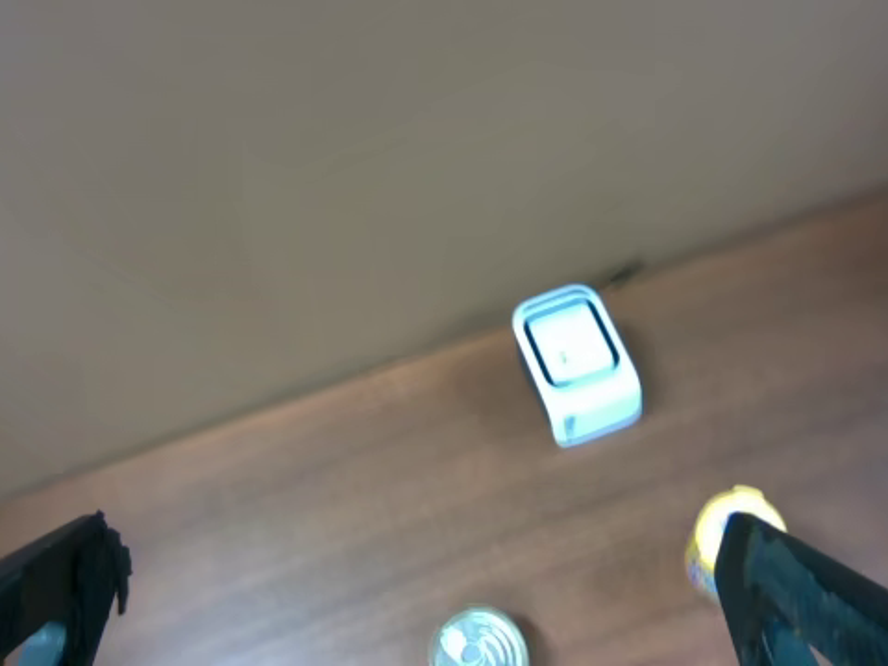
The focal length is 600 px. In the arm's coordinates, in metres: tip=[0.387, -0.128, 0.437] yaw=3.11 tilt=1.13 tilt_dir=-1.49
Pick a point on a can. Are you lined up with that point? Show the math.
Can: pixel (478, 639)
Spot straight below the gripper: below the picture
Offset right in the picture ~ -0.047 m
Offset up in the picture ~ 0.070 m
Picture right, in the arm's axes = (cos(yaw), sin(yaw)) = (cos(3.11), sin(3.11)) = (-1.000, 0.032)
Picture up, in the arm's axes = (-sin(yaw), cos(yaw)) = (-0.032, -1.000)
Move = offset right * picture right + offset up * picture up = -0.047 * (-1.000, 0.032) + 0.070 * (-0.032, -1.000) = (0.045, -0.072) m
New position = tip + move = (0.387, -0.128) + (0.045, -0.072) = (0.432, -0.200) m
Length of the move = sqrt(0.045**2 + (-0.072)**2) = 0.085 m
Lined up (within 0.02 m)? 0.085 >= 0.02, so no
